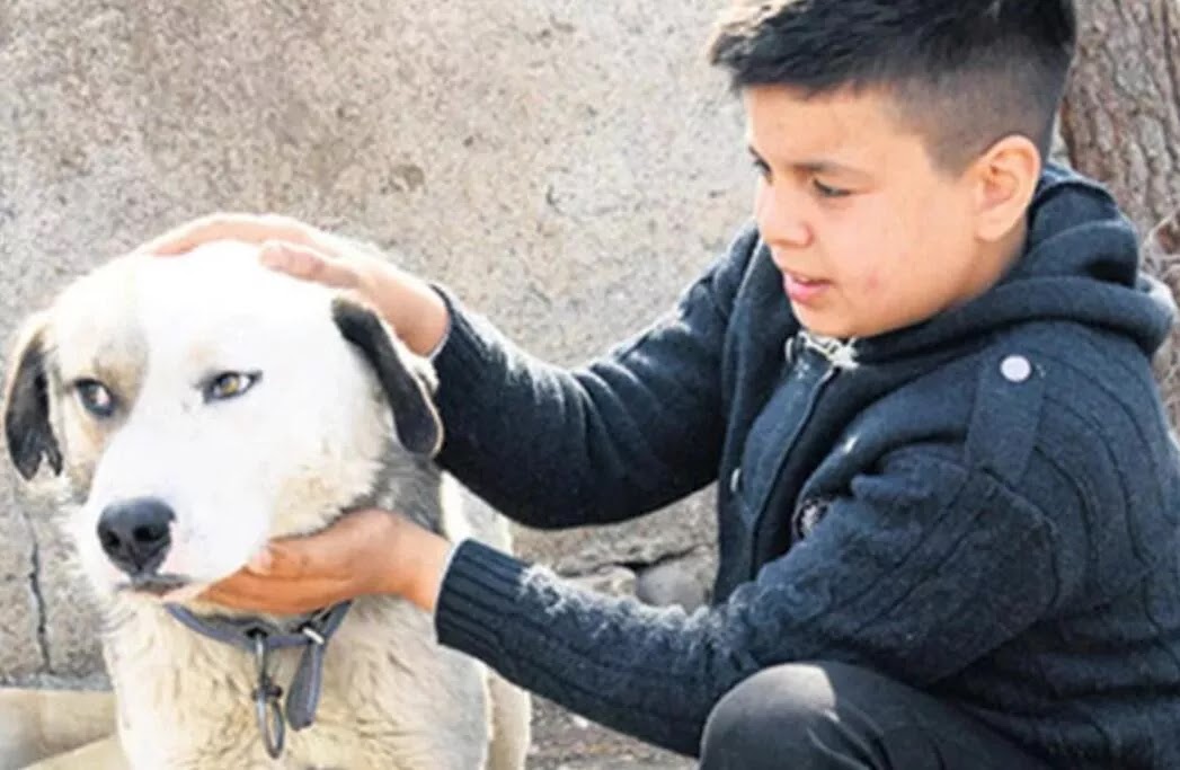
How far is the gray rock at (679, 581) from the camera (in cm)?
477.3
